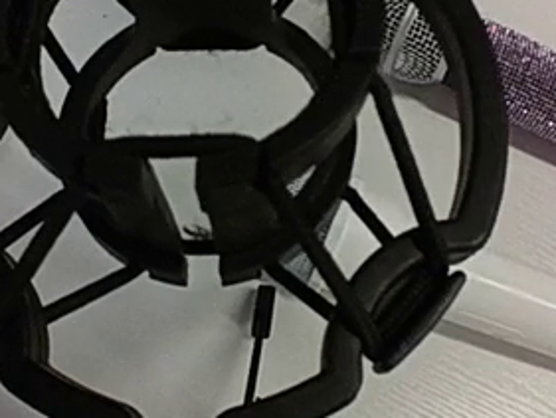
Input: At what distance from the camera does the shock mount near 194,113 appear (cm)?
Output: 32 centimeters.
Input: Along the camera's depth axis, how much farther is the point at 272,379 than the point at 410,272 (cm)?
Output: 19 centimeters.
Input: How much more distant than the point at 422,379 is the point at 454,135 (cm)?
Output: 4 centimeters.
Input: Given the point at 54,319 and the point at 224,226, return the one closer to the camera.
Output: The point at 224,226.
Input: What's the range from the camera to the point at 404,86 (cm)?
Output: 33 centimeters.
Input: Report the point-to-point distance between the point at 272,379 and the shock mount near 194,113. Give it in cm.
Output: 13 centimeters.
